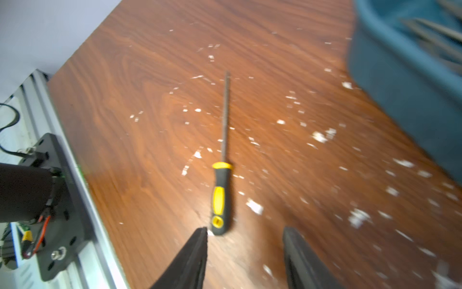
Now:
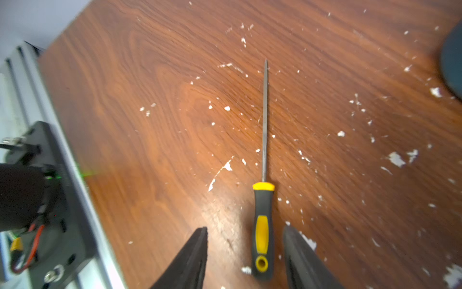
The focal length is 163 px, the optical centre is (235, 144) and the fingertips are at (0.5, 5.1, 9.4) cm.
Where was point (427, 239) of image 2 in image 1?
[338, 192]
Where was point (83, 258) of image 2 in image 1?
[82, 239]
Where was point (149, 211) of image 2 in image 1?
[136, 196]
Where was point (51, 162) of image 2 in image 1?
[57, 165]
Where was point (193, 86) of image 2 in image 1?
[172, 95]
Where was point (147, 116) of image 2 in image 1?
[135, 122]
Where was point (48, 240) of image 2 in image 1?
[53, 228]
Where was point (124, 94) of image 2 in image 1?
[117, 105]
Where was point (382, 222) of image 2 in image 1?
[309, 184]
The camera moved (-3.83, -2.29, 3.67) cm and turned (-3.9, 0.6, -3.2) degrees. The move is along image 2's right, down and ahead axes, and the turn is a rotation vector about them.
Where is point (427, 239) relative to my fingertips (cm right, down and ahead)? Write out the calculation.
Same point in image 1: (338, 192)
Lens distortion: small
Corrected for the turn = (338, 192) rotated by (3.9, -0.6, 3.2) degrees = (331, 185)
Shift in x = 331 - 427 = -96 px
Pixels from centre = 331 - 235 = 96 px
Depth = (focal length × move right - pixels from centre × move ahead) / shift = (163 × (-3.83) - 96 × 3.67) / (-96) = (-624.29 - 352.32) / (-96) = -976.61 / (-96) = 10.2 cm
Right of the camera ≈ 12.1 cm
Down from the camera ≈ 5.6 cm
Offset = (right, down, depth) - fingertips = (12.1, 5.6, 10.2) - (0.5, 5.1, 9.4) = (11.6, 0.5, 0.8) cm
Between the fingers? no
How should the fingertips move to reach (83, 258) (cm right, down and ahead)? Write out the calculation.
Same point in image 1: (82, 239)
Lens distortion: small
Corrected for the turn = (82, 239) rotated by (3.9, -0.6, 3.2) degrees = (79, 217)
Shift in y = 217 - 258 = -41 px
Pixels from centre = 217 - 144 = 73 px
Depth = (focal length × move down - pixels from centre × move ahead) / shift = (163 × (-2.29) - 73 × 3.67) / (-41) = (-373.27 - 267.91) / (-41) = -641.18 / (-41) = 15.6 cm
Right of the camera ≈ -14.7 cm
Down from the camera ≈ 10.1 cm
Offset = (right, down, depth) - fingertips = (-14.7, 10.1, 15.6) - (0.5, 5.1, 9.4) = (-15.2, 5.0, 6.2) cm
Between the fingers? no
